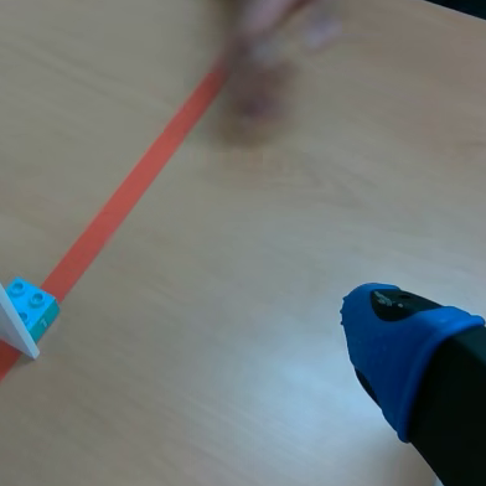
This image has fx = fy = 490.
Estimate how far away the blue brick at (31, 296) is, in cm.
33.2
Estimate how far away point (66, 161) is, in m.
0.401
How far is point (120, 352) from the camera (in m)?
0.328
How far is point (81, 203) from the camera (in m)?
0.382
